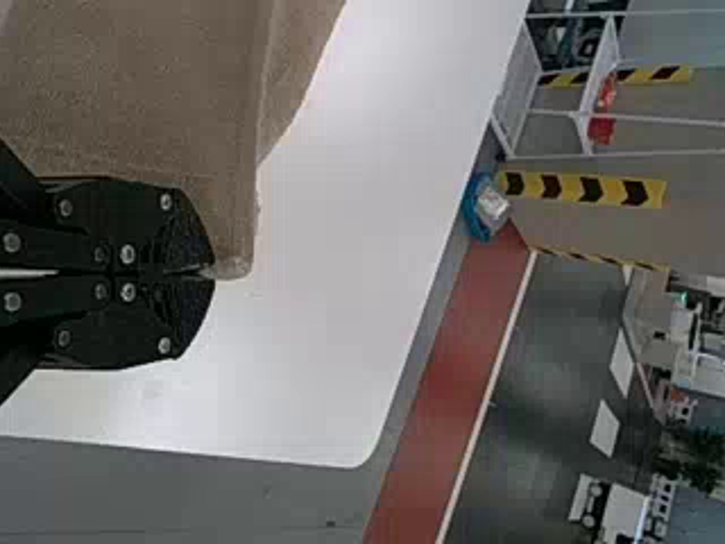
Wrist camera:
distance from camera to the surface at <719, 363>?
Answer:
About 11807 millimetres from the camera.
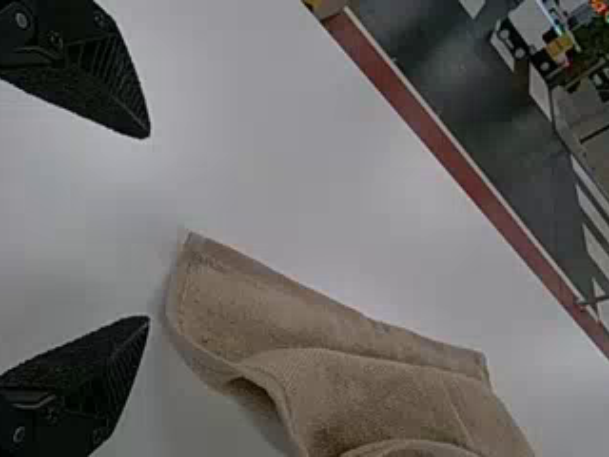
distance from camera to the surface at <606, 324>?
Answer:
About 3331 millimetres from the camera.
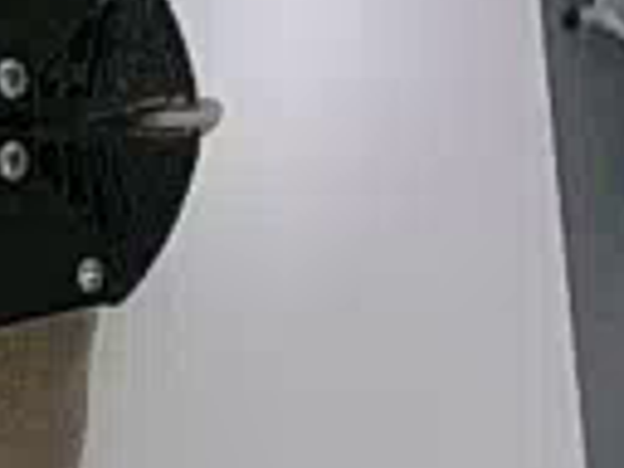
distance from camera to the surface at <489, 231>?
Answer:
About 555 millimetres from the camera.
